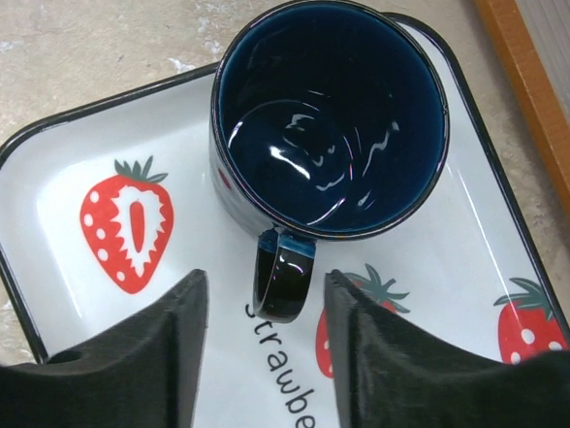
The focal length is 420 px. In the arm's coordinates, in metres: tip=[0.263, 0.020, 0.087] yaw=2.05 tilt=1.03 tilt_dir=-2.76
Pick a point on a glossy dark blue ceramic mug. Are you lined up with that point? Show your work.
Glossy dark blue ceramic mug: at (330, 111)
Spot straight below the gripper: (265, 277)
Error right in the image: about 0.037 m
Error up in the image: about 0.081 m
Image right, in the arm's axes = (cos(yaw), sin(yaw)) = (cos(2.05), sin(2.05)) = (-0.461, 0.887)
Image up, in the arm's axes = (-sin(yaw), cos(yaw)) = (-0.887, -0.461)
Move = error right * image right + error up * image up = 0.037 * (-0.461, 0.887) + 0.081 * (-0.887, -0.461) = (-0.089, -0.005) m
Target = tip + move = (0.263, 0.020) + (-0.089, -0.005) = (0.174, 0.015) m
Length of the move = sqrt((-0.089)^2 + (-0.005)^2) = 0.089 m
Lined up (within 0.02 m)? 0.089 >= 0.02, so no
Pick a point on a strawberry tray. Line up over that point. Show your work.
Strawberry tray: at (104, 218)
Spot straight below the gripper: (265, 277)
Error right in the image: about -0.072 m
Error up in the image: about 0.032 m
Image right, in the arm's axes = (cos(yaw), sin(yaw)) = (cos(2.05), sin(2.05)) = (-0.461, 0.887)
Image up, in the arm's axes = (-sin(yaw), cos(yaw)) = (-0.887, -0.461)
Move = error right * image right + error up * image up = -0.072 * (-0.461, 0.887) + 0.032 * (-0.887, -0.461) = (0.005, -0.079) m
Target = tip + move = (0.263, 0.020) + (0.005, -0.079) = (0.268, -0.059) m
Length of the move = sqrt(0.005^2 + (-0.079)^2) = 0.079 m
Lined up before the move (within 0.02 m)? 0.079 >= 0.02, so no
